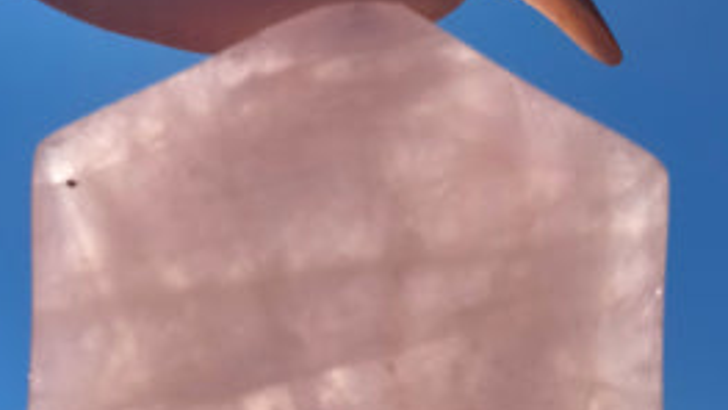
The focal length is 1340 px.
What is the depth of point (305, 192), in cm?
5.9
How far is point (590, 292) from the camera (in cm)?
6.3
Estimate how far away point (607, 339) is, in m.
0.063
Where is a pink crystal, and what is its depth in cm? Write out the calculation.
Pixel: (347, 342)
Edges: (37, 319), (657, 364)
Size in pixels = sqrt((657 - 37)^2 + (364 - 319)^2) = 622 px
Real size ≈ 2.8 cm
Depth = focal length * real size / size in pixels = 1340 * 2.8 / 622 = 6.0 cm
